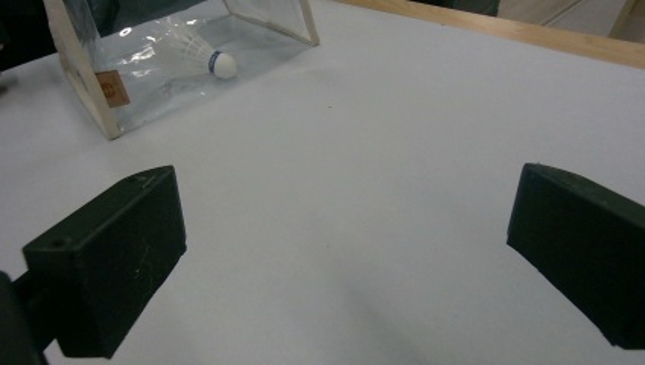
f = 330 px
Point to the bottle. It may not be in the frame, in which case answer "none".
none
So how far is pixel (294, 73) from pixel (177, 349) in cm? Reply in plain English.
Taking depth into account, pixel (294, 73) and pixel (177, 349) are 28 centimetres apart.
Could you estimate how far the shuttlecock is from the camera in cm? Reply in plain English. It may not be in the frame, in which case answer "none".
In camera coordinates, the shuttlecock has a depth of 35 centimetres.
